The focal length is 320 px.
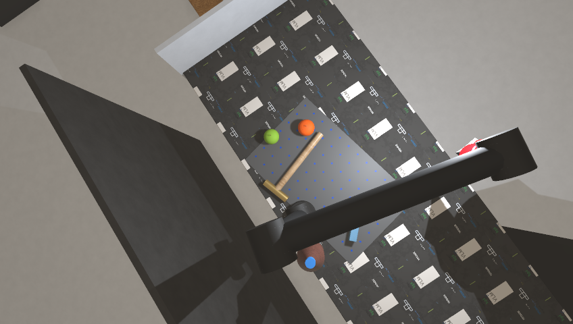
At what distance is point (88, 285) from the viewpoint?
2.207 meters

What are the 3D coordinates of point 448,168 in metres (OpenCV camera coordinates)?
(0.322, 0.013, 0.635)

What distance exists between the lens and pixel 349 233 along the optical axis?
3.948ft

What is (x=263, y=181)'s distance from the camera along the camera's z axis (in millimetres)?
1265

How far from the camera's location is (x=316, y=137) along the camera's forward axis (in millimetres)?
1236

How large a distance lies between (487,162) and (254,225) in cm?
167.3

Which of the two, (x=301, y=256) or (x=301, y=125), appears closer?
(x=301, y=256)

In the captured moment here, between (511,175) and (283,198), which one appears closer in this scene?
(511,175)

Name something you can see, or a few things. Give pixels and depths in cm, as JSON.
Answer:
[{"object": "hammer", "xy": [292, 169], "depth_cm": 123.3}, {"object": "bottle", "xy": [311, 258], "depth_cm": 92.0}]

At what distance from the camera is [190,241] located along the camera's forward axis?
3.703 ft

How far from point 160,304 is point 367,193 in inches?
22.62

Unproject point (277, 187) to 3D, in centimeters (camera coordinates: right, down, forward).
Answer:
(-3.5, 9.8, 123.2)

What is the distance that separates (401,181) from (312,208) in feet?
1.944

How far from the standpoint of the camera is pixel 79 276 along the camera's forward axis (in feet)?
7.277

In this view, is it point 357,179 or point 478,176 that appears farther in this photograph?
point 357,179

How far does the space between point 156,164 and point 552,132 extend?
235.3 cm

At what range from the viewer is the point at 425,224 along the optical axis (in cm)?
119.9

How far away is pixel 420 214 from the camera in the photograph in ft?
3.948
